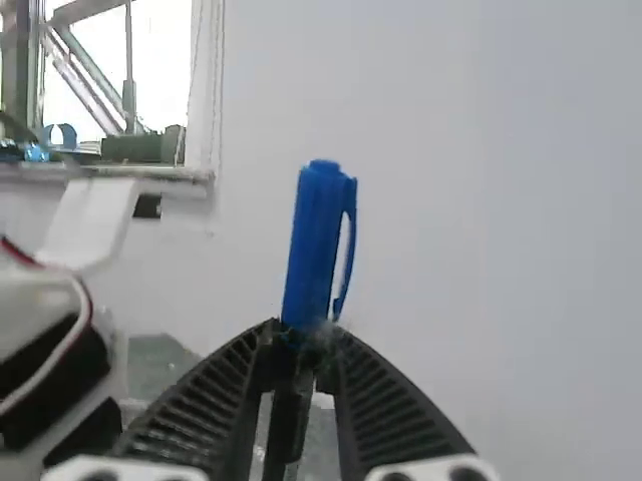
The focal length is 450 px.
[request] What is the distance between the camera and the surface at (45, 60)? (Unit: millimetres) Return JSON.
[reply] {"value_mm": 1369}
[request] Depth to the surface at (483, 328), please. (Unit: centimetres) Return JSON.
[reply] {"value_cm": 40.8}
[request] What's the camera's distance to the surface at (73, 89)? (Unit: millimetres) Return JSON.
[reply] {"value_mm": 1276}
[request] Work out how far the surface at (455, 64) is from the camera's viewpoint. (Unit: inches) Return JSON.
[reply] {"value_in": 16.9}
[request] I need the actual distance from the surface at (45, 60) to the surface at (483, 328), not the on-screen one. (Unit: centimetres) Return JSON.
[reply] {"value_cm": 152.2}
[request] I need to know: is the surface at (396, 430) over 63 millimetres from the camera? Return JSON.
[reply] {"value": true}
